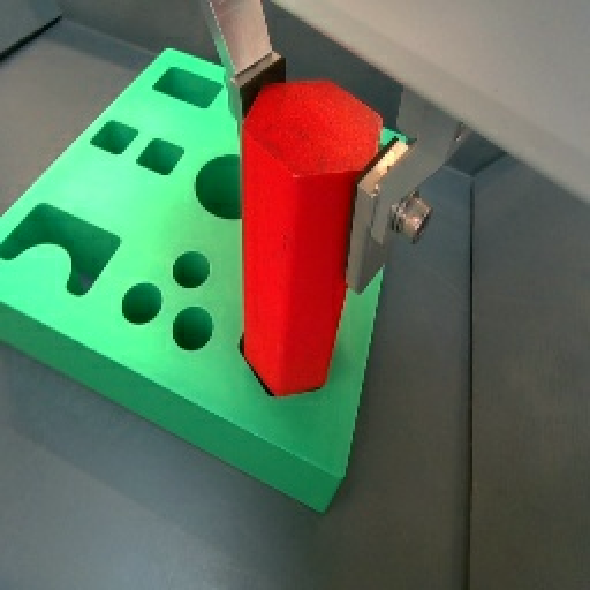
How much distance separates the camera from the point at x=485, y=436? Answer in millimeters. around 223 millimetres
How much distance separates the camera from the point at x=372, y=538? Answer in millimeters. around 200 millimetres
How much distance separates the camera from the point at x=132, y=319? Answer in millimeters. around 213 millimetres
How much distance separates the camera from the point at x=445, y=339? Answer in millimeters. around 271 millimetres
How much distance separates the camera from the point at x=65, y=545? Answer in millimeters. around 182 millimetres
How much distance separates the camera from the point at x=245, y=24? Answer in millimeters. around 128 millimetres
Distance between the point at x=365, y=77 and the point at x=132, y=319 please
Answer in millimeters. around 295 millimetres
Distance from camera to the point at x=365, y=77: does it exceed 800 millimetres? nope
